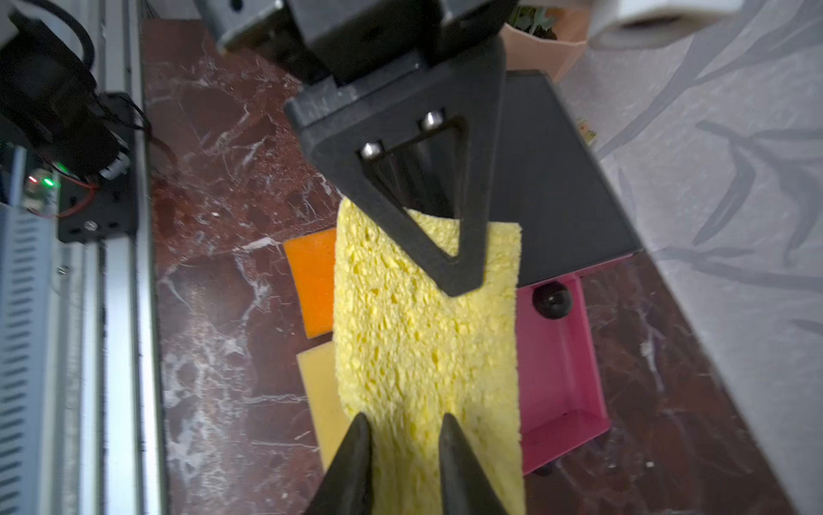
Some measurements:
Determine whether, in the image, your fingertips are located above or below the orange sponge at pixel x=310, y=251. Below
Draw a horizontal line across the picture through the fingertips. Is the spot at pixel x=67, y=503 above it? No
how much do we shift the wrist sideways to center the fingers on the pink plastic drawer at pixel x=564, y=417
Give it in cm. Right 18.9 cm
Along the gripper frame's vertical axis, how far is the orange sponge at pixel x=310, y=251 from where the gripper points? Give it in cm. Down 6.1 cm
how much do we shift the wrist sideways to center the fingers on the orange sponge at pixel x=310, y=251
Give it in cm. Left 11.5 cm
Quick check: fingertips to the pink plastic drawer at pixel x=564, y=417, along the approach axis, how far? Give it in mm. ~165 mm
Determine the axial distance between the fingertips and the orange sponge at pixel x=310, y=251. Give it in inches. ~10.1 in
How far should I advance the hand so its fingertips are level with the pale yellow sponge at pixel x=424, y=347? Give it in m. ~0.018 m
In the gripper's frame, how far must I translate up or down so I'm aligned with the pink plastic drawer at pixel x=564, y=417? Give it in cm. Down 21.7 cm
